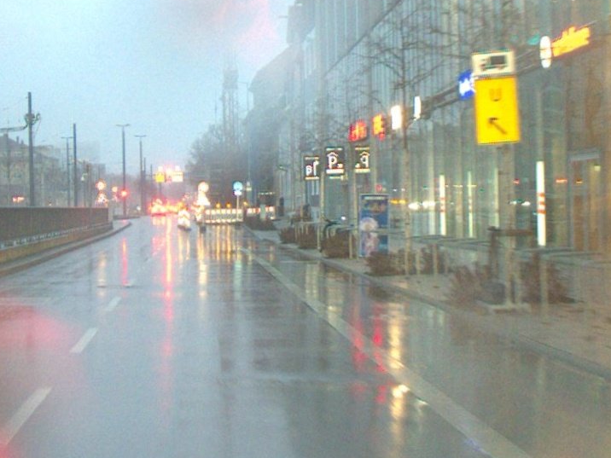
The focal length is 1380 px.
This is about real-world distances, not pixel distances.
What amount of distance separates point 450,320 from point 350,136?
2.88 metres

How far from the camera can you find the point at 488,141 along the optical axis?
64.9ft

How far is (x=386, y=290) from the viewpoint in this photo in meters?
19.9

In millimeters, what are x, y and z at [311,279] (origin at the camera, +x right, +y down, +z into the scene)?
(78, 686, 19826)

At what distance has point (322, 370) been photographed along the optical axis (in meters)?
19.9

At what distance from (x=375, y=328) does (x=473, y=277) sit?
8.97ft

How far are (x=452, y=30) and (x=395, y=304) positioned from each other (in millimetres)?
3811

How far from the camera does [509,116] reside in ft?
64.9

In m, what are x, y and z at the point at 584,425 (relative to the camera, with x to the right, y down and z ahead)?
(3.86, 2.59, 19.49)

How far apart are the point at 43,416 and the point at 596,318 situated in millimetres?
11383

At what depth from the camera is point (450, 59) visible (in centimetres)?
1976

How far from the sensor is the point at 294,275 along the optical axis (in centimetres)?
1989

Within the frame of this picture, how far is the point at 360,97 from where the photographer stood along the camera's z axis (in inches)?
784

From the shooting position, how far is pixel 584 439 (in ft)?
64.2

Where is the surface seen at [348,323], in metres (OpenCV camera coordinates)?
(0.61, 1.29, 19.90)

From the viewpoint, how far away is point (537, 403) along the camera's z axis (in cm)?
1954

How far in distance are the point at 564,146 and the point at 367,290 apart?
3.39 m

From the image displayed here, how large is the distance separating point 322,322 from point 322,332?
32cm
